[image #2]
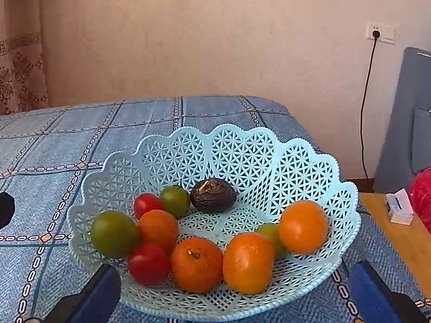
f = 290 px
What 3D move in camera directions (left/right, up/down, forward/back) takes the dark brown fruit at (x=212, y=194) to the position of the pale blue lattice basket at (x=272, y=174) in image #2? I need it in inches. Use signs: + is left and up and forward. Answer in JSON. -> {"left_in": -2, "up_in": 1, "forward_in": 1}
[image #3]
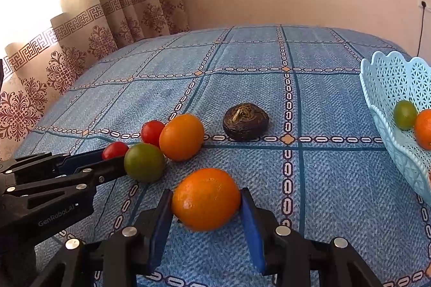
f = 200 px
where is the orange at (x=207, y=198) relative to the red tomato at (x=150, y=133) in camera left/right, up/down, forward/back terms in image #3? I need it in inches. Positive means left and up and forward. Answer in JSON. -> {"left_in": -2, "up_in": -2, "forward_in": -3}
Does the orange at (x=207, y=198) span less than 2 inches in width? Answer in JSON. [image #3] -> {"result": true}
